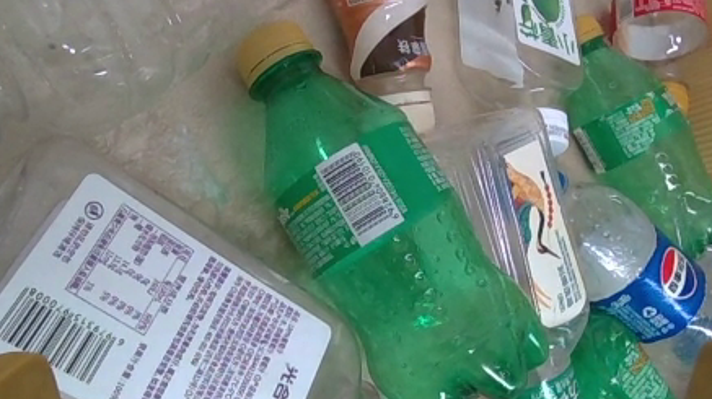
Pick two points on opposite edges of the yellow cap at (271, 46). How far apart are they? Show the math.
Actual size ~ 2.9 cm
Edge pixels: (237, 67), (300, 30)
Size in the image = sqrt((300 - 237)**2 + (67 - 30)**2) = 73 px
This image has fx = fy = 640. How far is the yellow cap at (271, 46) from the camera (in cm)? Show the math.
Depth = focal length * actual size / size in the image = 640 * 2.9 / 73 = 25.4 cm
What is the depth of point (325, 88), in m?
0.239
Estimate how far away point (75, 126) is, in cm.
18.3
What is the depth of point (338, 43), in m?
0.299
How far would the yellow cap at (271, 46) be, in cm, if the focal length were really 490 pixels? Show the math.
Depth = focal length * actual size / size in the image = 490 * 2.9 / 73 = 19.5 cm
